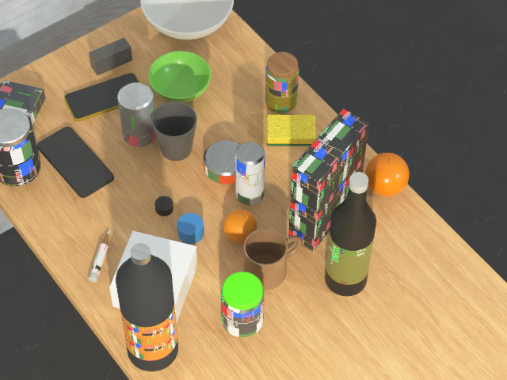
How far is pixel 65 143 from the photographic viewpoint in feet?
7.609

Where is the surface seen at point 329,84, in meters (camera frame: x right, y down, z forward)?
(0.208, -0.288, 3.281)

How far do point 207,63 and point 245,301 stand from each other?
0.588 metres

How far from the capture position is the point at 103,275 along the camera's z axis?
2158mm

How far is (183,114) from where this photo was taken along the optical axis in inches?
90.20

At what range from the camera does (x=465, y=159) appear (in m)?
3.136

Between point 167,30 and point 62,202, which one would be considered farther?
point 167,30

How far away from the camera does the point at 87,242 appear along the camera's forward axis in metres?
2.199

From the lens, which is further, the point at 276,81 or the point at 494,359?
the point at 276,81

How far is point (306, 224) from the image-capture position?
7.010 ft

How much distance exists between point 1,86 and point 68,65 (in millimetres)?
149

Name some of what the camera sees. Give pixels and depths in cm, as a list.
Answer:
- jar (281,82): 229.5 cm
- cap (164,206): 222.3 cm

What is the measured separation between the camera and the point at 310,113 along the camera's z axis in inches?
93.59

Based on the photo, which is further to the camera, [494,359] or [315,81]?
[315,81]

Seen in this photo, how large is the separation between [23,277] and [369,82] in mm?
1072

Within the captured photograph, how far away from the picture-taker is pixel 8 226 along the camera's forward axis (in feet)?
9.813

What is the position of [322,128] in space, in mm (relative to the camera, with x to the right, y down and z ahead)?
(135, -120, 2356)

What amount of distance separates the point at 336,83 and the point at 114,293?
1.373m
